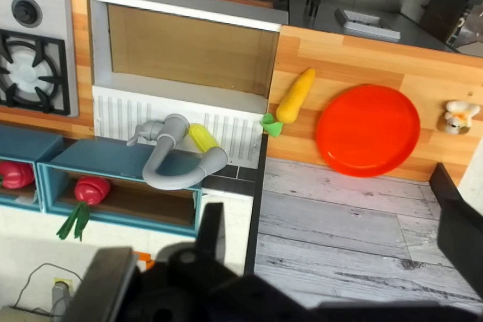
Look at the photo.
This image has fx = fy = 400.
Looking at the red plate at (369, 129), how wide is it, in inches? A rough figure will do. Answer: I'd put it at 7 in.
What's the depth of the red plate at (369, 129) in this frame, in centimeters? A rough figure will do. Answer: Maybe 72 cm.
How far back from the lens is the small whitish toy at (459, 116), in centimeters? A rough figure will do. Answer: Maybe 69 cm.
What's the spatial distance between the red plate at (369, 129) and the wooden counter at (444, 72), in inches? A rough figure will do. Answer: Best guess: 6 in.
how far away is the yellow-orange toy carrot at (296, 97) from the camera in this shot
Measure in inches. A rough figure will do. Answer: 26 in from the camera.
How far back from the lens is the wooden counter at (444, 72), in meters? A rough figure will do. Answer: The depth is 0.67 m.
